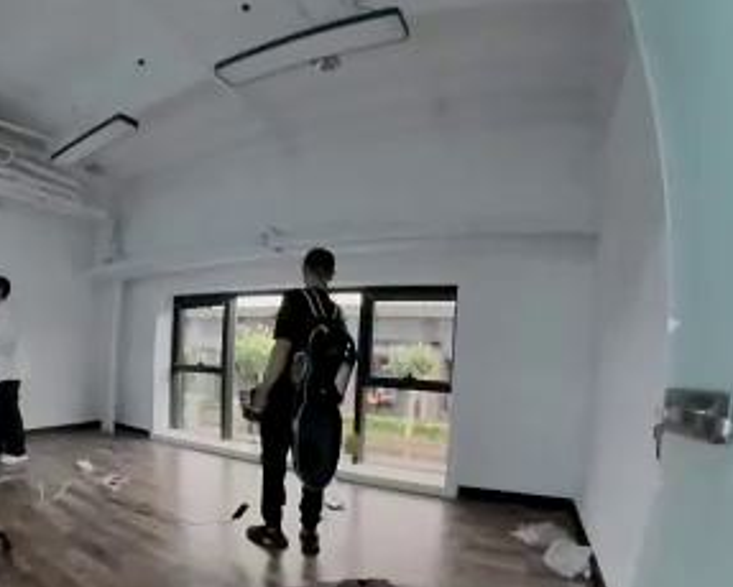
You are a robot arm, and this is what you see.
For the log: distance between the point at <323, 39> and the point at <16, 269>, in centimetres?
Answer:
449.9 cm
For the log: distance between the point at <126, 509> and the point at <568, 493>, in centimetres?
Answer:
343.2 cm
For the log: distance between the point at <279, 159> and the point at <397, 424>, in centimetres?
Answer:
295.1 cm
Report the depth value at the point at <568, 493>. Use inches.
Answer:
104.2 in
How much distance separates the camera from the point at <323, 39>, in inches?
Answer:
85.5 in
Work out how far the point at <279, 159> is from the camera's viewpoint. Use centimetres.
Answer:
402.6 cm
